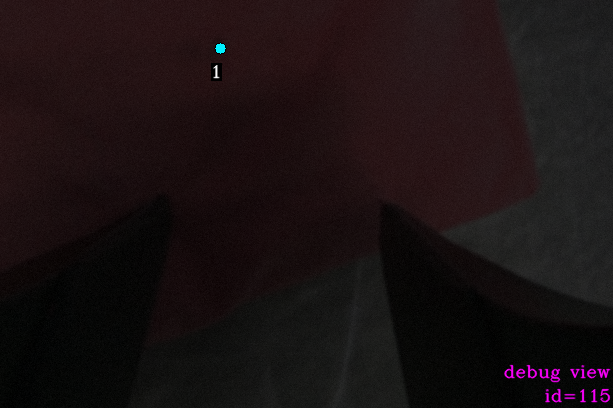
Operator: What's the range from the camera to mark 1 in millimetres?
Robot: About 152 mm
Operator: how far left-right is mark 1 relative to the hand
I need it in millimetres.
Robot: Left 18 mm
